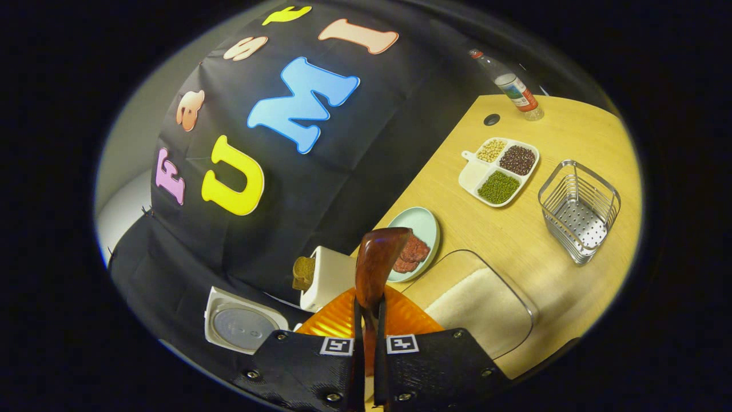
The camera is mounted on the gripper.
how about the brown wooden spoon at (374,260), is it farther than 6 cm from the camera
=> Yes.
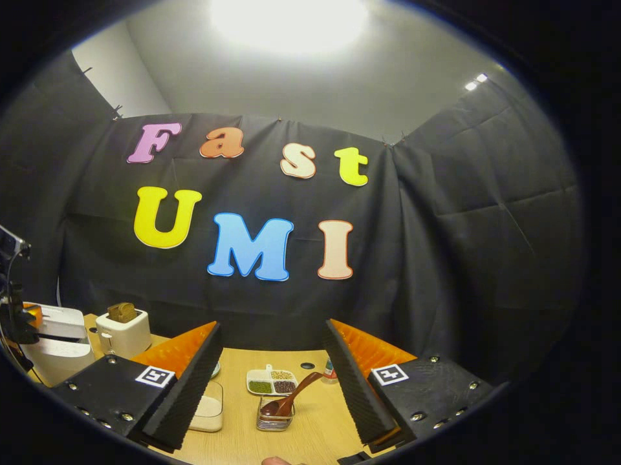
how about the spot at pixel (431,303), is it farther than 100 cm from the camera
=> No.
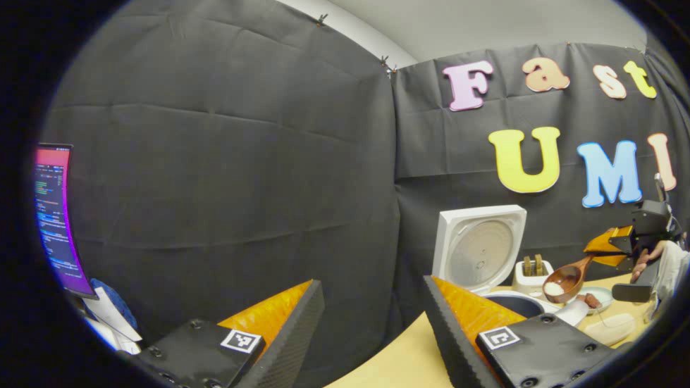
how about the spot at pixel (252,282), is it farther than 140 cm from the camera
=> No.
